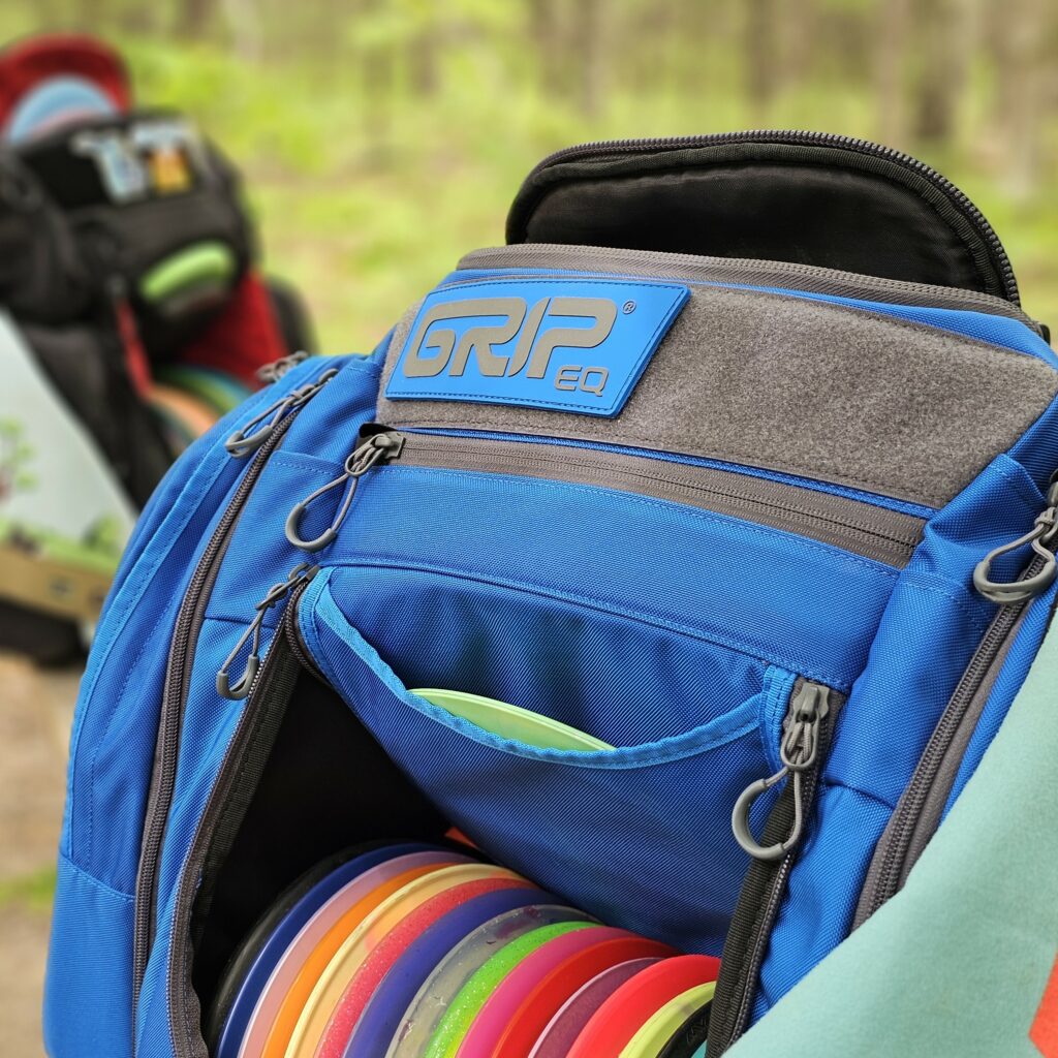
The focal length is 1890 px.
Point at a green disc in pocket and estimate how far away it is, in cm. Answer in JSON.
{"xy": [511, 721], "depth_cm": 87.9}
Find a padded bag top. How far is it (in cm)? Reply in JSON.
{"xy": [765, 208], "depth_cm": 88.6}
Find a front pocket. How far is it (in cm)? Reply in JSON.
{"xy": [573, 798], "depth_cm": 87.5}
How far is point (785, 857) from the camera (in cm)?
78.6
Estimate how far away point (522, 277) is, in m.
0.931
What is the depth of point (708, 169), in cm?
89.3
